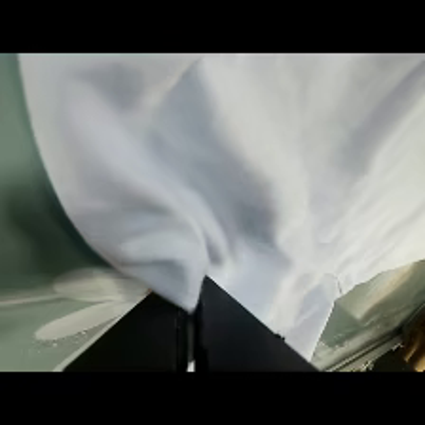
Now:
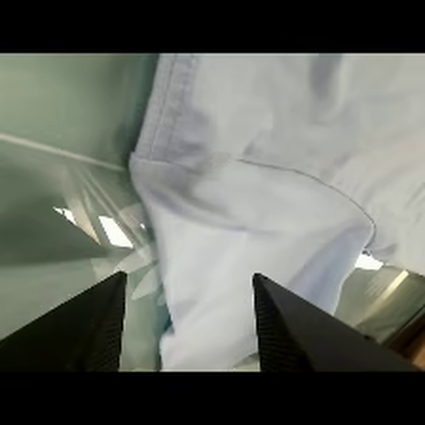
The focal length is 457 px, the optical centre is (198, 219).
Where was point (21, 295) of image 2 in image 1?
out of view
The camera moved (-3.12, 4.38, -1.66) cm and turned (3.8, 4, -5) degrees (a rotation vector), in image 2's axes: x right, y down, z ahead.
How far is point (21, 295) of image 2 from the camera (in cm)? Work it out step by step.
Same point in image 1: out of view, so can't triangulate
Depth ~ 16.5 cm
